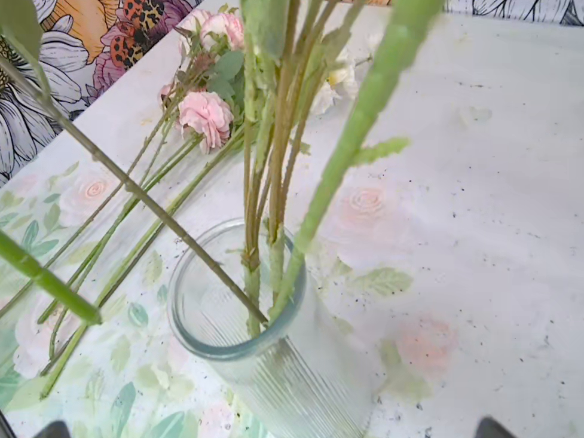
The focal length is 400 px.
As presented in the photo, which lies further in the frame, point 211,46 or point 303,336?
point 211,46

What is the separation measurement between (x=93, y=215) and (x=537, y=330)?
49.3 centimetres

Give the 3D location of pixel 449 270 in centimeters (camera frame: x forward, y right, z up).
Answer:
(37.3, 14.2, -4.4)

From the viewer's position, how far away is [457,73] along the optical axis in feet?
1.671

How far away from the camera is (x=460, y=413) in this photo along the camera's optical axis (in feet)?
1.018

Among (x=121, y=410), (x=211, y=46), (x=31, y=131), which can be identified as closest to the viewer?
(x=121, y=410)

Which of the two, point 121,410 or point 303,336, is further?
point 121,410

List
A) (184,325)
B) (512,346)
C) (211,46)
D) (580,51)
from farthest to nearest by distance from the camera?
(211,46) → (580,51) → (512,346) → (184,325)

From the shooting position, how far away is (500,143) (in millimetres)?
436

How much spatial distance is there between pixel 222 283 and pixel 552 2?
569mm

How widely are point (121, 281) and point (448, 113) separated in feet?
1.386

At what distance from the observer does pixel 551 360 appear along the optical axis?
316 millimetres

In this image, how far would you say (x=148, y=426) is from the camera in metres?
0.359

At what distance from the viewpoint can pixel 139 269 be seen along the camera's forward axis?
1.511 feet

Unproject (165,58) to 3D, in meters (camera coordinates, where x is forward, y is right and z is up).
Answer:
(0.717, -0.233, 0.273)

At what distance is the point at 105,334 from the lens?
42.2 cm

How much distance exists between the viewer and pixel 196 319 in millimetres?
189

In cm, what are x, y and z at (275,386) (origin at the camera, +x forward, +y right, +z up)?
(19.8, -0.9, -7.7)

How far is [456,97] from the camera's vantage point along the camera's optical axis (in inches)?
19.21

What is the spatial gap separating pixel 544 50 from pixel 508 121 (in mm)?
121

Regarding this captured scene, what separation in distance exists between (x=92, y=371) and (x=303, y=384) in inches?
11.61

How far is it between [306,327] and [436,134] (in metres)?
0.346

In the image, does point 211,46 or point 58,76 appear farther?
point 58,76
